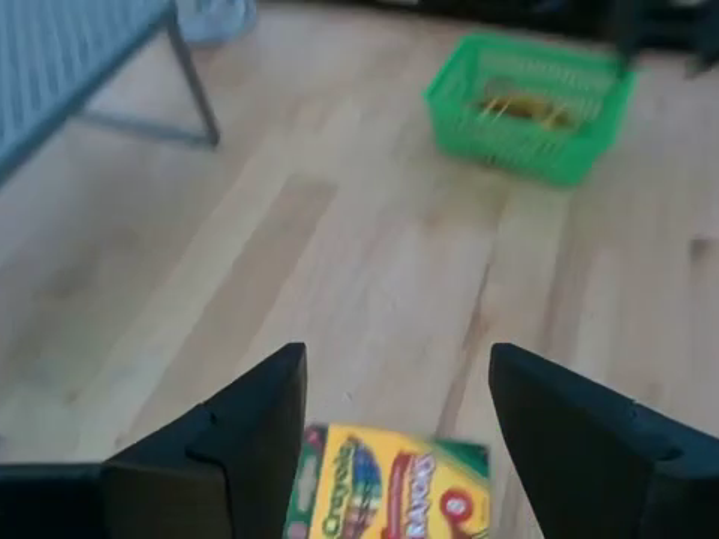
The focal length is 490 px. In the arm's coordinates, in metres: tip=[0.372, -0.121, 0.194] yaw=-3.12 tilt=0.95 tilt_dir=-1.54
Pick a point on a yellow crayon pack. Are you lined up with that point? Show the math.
Yellow crayon pack: at (390, 485)
Going straight down, the gripper lands at: (376, 509)
Error right in the picture: about 0.008 m
Error up in the picture: about 0.013 m
Picture right, in the arm's axes = (cos(yaw), sin(yaw)) = (cos(-3.12), sin(-3.12)) = (-1.000, -0.022)
Picture up, in the arm's axes = (-sin(yaw), cos(yaw)) = (0.022, -1.000)
Move = error right * picture right + error up * picture up = 0.008 * (-1.000, -0.022) + 0.013 * (0.022, -1.000) = (-0.008, -0.013) m
New position = tip + move = (0.372, -0.121) + (-0.008, -0.013) = (0.364, -0.134) m
Distance to move = sqrt((-0.008)^2 + (-0.013)^2) = 0.015 m
Lined up (within 0.02 m)? 0.015 < 0.02, so yes
